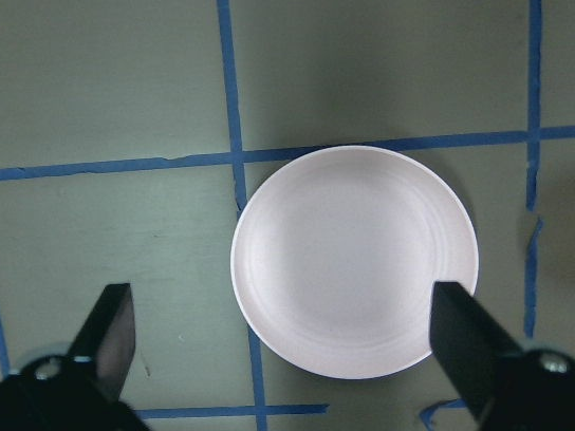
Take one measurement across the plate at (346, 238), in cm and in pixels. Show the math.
Actual size ≈ 19.6 cm
Opposite edges: (283, 358), (419, 162)
Apparent size = √((419 - 283)² + (358 - 162)²) = 239 px
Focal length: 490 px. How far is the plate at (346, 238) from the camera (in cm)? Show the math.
Distance = focal length × actual size / apparent size = 490 × 19.6 / 239 = 40.2 cm
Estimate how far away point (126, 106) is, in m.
0.41
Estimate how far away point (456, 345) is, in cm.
12.7
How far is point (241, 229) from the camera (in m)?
0.40
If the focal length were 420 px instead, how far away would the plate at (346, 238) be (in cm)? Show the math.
Distance = focal length × actual size / apparent size = 420 × 19.6 / 239 = 34.4 cm
